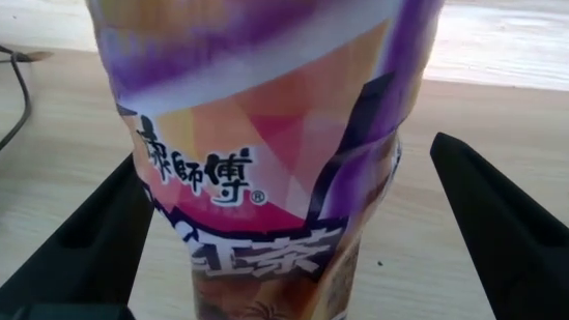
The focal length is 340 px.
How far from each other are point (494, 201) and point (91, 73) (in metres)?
0.48

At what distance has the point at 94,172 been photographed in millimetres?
277

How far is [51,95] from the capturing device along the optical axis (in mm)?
390

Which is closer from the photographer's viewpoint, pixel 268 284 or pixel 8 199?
pixel 268 284

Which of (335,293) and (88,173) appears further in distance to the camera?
(88,173)

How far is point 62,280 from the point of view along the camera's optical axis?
66 millimetres

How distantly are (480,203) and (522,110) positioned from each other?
1.070ft

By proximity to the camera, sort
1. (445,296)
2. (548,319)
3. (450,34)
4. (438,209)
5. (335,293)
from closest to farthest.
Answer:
(548,319) → (335,293) → (445,296) → (438,209) → (450,34)

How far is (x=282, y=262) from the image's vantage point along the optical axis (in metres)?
0.07

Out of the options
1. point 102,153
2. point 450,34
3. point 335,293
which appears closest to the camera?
point 335,293

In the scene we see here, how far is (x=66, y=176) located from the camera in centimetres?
27.4

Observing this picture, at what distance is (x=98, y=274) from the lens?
7.3 centimetres

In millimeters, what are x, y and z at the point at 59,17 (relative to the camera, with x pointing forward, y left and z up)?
(486, 327, 209)

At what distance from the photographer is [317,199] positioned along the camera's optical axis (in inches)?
2.26

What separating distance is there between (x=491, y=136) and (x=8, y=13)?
2.184 feet

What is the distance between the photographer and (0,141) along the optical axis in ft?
1.02

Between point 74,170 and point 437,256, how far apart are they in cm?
28.2

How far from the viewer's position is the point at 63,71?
0.45 m

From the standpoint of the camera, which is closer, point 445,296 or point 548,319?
point 548,319

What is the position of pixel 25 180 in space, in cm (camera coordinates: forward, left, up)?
(27.2, 21.1, -1.7)

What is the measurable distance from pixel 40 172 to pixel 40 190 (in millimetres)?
26

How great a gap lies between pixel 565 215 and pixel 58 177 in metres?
0.38

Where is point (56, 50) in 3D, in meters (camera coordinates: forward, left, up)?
(0.513, 0.350, 0.169)
